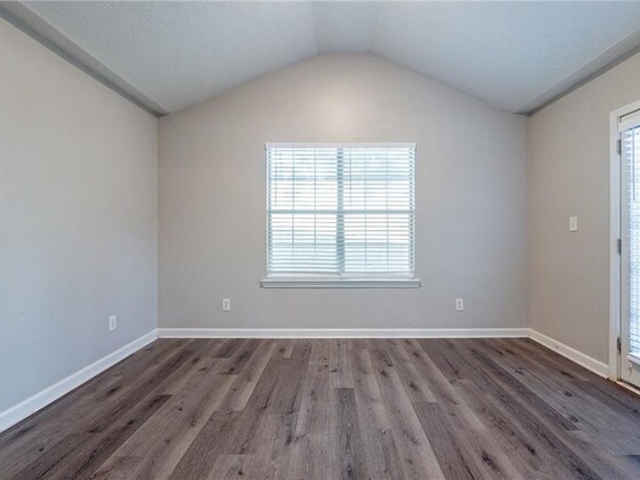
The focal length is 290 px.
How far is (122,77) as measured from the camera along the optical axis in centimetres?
247

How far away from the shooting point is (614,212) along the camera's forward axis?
2.18m

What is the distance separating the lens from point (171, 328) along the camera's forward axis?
323 centimetres

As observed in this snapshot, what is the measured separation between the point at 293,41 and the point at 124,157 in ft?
6.32

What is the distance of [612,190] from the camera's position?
2.20m

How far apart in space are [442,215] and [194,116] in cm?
287

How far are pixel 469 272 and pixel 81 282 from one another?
11.5ft

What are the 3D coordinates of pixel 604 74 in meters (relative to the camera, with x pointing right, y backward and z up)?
(2.25, -2.25, 1.30)

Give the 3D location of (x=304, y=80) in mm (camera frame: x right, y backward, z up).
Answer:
(-157, -3168, 1714)

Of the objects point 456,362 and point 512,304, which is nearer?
point 456,362

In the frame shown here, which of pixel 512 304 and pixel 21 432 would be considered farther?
pixel 512 304

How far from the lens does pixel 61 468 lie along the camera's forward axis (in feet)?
4.80

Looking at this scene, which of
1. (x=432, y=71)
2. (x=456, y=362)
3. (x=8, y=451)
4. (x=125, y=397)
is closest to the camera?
(x=8, y=451)

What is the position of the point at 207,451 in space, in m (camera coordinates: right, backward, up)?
(-0.57, -1.54, -1.09)

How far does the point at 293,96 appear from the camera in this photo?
3168 mm

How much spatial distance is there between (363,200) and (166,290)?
2341 millimetres

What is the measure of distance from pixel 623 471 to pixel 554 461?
0.29 m

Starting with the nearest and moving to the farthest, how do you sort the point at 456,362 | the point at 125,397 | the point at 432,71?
the point at 125,397 → the point at 456,362 → the point at 432,71

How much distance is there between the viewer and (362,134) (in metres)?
3.15

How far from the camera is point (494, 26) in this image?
7.15 ft

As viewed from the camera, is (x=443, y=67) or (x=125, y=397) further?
(x=443, y=67)

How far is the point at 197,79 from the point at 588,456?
386 centimetres

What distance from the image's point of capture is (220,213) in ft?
10.5
